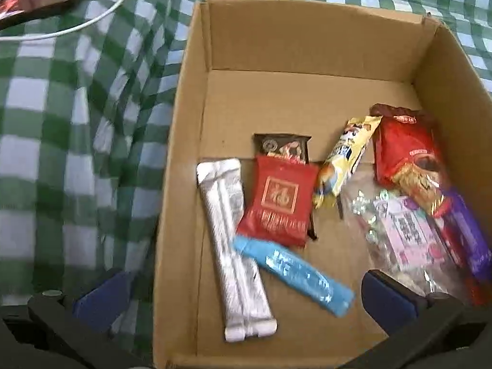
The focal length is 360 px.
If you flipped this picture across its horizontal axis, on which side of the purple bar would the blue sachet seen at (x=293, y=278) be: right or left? left
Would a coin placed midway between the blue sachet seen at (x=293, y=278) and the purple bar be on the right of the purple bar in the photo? no
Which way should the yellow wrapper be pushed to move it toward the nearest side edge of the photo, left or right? right
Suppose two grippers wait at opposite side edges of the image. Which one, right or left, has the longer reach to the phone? right
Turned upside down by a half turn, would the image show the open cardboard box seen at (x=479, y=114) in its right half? no
